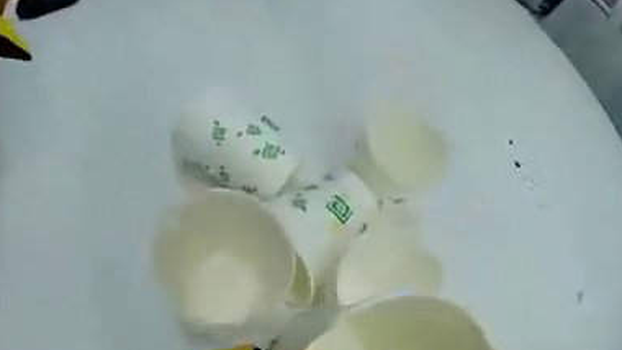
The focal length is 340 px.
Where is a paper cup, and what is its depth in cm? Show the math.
Pixel: (228, 144)
Edges: (181, 118), (290, 177)
Apparent span = sqrt((290 - 181)**2 + (177 - 118)**2) = 124 px
True span ~ 8.8 cm
Depth = focal length * true span / apparent span = 340 * 8.8 / 124 = 24.1 cm
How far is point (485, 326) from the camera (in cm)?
25.2
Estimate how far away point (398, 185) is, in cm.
21.9
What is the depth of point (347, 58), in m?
0.384
